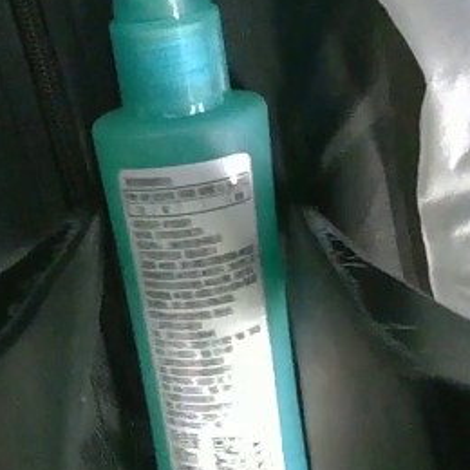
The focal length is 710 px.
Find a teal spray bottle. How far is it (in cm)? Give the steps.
Pixel: (185, 150)
Opposite edges: (114, 229), (273, 209)
Size in the image = √((273 - 114)² + (229 - 209)²) = 160 px
True size ≈ 2.9 cm
Depth = focal length · true size / size in the image = 710 · 2.9 / 160 = 12.9 cm
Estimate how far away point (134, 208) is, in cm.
12.7
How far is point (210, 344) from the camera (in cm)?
13.2
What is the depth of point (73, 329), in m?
0.11
